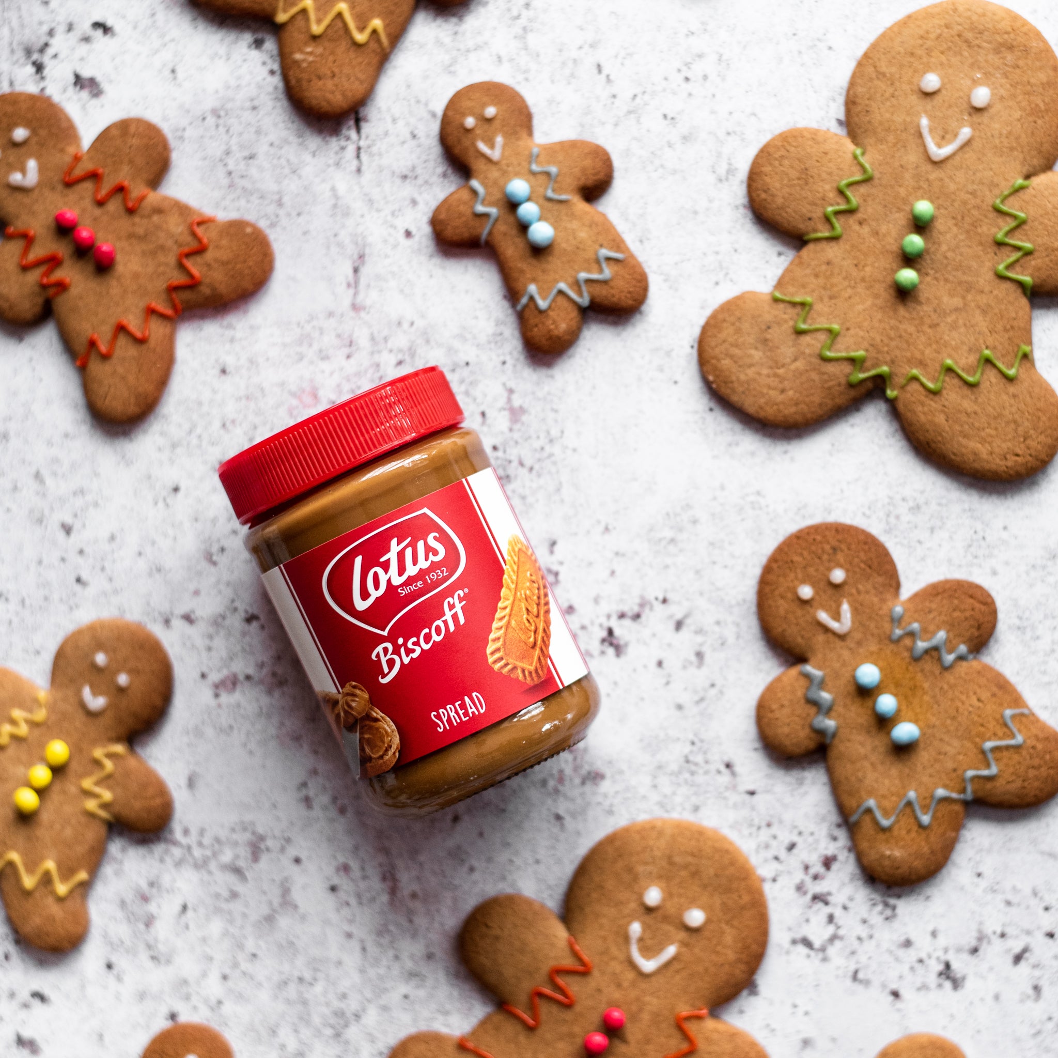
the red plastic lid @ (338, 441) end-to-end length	6.9 cm.
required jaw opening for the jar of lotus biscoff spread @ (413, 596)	7.1 cm.
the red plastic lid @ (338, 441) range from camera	43.5 cm.
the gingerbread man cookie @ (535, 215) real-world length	8.2 cm.
